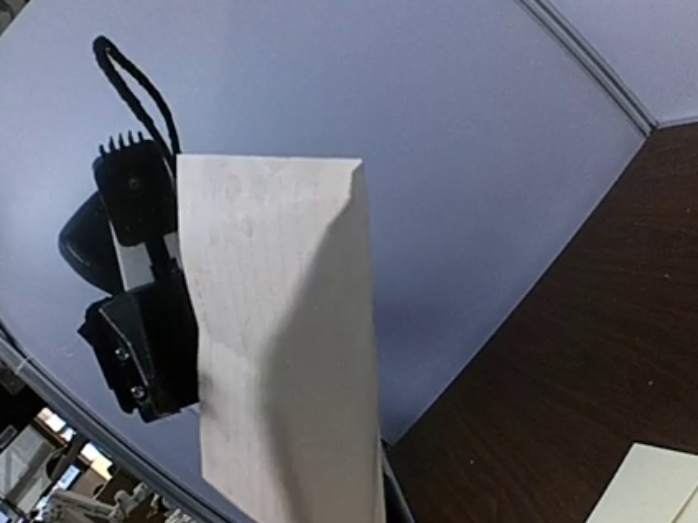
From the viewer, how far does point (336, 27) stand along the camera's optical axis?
0.825 metres

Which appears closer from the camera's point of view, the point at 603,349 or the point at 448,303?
the point at 603,349

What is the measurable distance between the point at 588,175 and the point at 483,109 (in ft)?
0.721

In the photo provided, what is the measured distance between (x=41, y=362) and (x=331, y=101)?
0.622m

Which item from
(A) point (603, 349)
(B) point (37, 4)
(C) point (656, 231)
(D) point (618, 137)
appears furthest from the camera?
(D) point (618, 137)

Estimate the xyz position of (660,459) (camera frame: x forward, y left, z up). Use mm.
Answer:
(394, -258, -165)

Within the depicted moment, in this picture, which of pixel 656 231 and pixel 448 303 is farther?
pixel 448 303

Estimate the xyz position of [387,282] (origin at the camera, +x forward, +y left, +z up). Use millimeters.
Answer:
(859, -59, -32)

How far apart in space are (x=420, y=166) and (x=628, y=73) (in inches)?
15.66

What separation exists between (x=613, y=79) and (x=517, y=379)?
0.560 metres

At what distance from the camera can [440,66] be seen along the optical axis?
2.791 ft

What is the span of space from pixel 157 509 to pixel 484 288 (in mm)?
1015

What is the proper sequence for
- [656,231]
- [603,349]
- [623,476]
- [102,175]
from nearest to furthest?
[102,175], [623,476], [603,349], [656,231]

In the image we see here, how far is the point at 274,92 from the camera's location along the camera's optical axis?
2.688ft

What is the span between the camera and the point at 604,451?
462 millimetres

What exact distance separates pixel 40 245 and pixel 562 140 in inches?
34.22

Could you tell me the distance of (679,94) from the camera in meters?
0.753

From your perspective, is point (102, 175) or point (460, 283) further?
point (460, 283)

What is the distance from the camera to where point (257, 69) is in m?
0.814

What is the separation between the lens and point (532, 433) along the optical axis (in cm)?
57.7

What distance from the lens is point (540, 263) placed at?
2.909 feet

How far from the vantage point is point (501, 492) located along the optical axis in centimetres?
54.4

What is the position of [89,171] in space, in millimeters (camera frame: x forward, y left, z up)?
(787, 397, 137)
